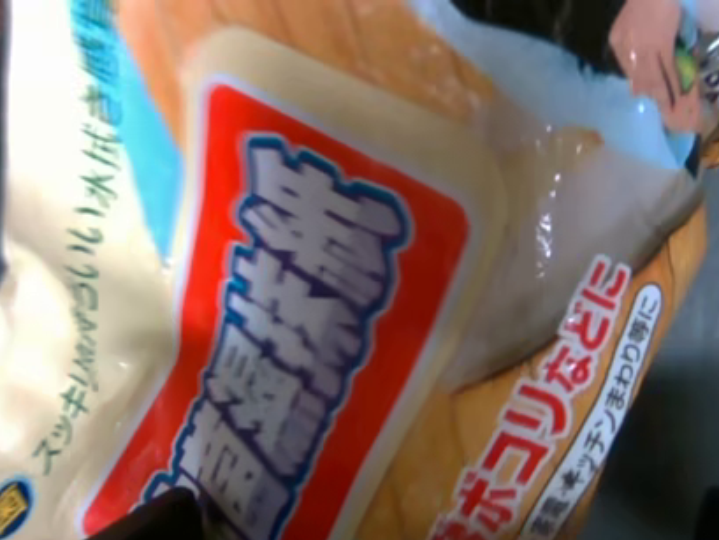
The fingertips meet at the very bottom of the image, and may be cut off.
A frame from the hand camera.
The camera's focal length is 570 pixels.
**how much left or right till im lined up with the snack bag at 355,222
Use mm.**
left: 10 mm

